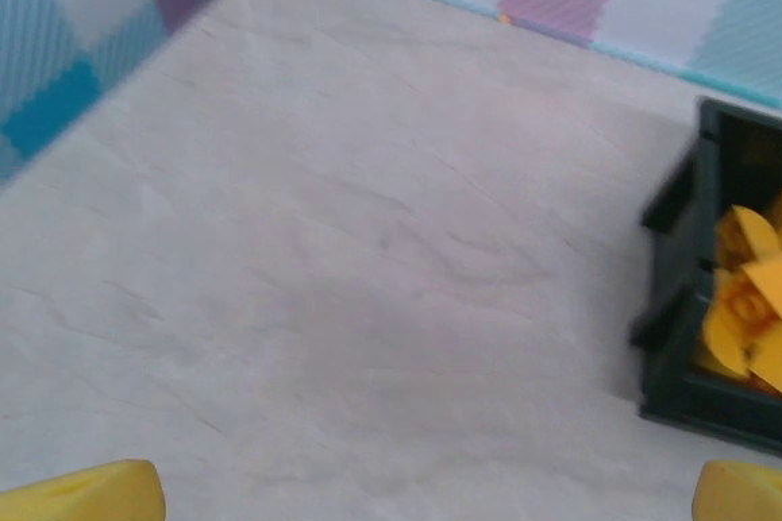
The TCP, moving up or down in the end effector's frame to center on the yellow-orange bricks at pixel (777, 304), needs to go 4.2 cm down.
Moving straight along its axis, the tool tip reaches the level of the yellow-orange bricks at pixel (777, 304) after 15.3 cm.
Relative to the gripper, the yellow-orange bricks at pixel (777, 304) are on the right.
